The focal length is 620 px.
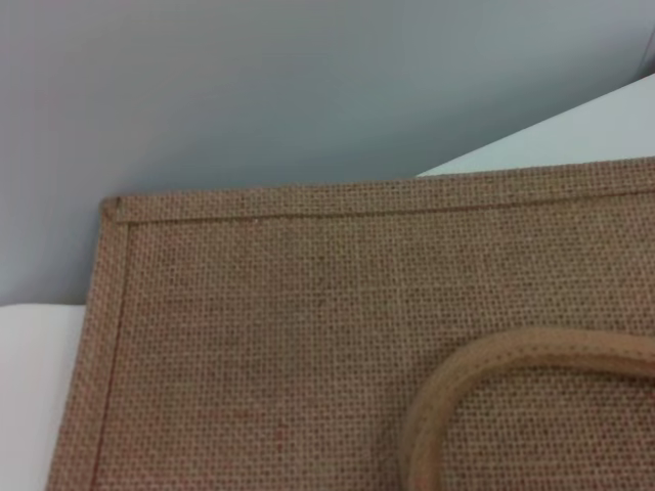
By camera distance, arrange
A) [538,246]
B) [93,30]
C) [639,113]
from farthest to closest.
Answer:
[639,113], [538,246], [93,30]

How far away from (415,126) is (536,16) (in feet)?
0.225

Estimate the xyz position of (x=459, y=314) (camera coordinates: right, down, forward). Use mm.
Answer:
(51, 24, 230)

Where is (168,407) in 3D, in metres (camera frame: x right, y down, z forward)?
(-0.053, 0.056, 0.218)

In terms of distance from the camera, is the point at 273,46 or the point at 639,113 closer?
the point at 273,46

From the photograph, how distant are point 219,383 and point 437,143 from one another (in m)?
0.161

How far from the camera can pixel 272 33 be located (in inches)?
8.92

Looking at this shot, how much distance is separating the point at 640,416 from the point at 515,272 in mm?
64

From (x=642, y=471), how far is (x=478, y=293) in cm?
7.8

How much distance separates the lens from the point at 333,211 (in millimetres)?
253

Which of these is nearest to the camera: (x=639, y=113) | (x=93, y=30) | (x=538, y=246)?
(x=93, y=30)

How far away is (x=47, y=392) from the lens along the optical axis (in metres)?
0.242

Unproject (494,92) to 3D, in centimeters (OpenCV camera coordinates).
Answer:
(8.2, -7.4, 29.7)

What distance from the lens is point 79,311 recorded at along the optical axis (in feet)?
0.870

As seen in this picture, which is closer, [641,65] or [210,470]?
[210,470]

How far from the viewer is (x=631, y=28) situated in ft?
0.997

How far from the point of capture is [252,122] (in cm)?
25.2

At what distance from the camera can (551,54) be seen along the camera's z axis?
294 millimetres

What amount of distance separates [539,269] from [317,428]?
0.102m

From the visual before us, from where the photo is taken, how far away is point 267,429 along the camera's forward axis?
0.212 m

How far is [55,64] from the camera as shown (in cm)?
20.4

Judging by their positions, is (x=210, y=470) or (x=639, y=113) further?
(x=639, y=113)

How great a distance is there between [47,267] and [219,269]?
0.258ft
